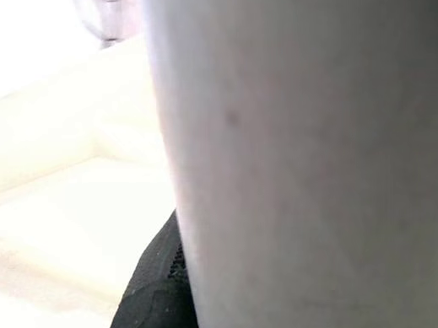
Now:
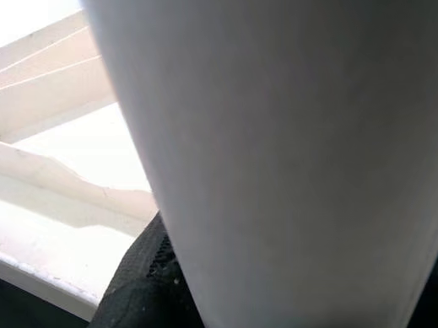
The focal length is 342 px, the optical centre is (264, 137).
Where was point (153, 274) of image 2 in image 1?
on the gripper
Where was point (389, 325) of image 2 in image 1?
out of view
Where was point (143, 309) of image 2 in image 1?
on the gripper
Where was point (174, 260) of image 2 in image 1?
on the gripper
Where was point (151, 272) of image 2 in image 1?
on the gripper
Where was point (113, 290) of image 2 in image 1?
on the gripper
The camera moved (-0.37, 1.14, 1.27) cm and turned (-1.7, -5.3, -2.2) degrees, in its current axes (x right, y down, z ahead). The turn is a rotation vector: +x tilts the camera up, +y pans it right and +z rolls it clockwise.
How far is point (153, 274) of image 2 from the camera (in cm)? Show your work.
In image 1: it moves with the camera, so can't triangulate
Estimated depth ≈ 6.1 cm
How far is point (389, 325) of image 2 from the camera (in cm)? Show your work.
In image 1: out of view, so can't triangulate
Estimated depth ≈ 5.9 cm
